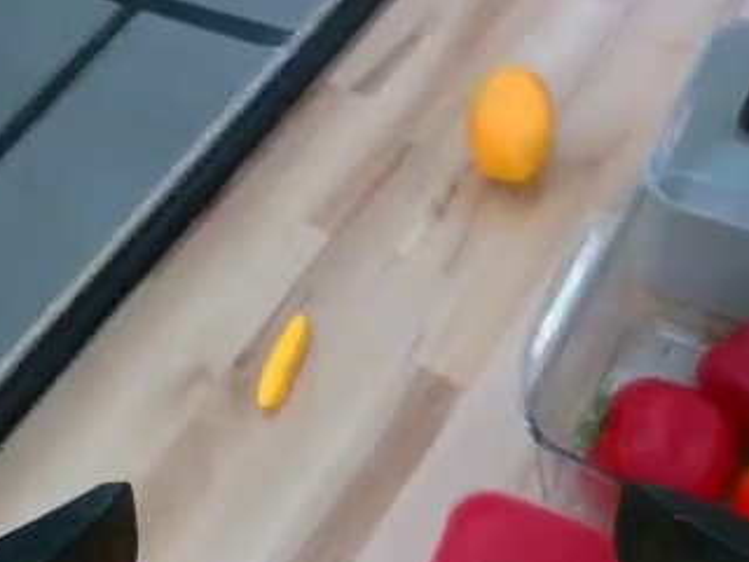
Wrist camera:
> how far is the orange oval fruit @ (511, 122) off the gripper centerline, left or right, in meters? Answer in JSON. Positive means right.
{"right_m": 0.110}
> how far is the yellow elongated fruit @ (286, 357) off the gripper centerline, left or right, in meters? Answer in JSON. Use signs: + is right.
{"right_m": -0.024}
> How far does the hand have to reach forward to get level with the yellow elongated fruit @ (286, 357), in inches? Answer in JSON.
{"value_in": 13.1}
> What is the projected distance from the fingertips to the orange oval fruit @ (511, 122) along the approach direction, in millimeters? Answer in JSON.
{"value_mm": 382}
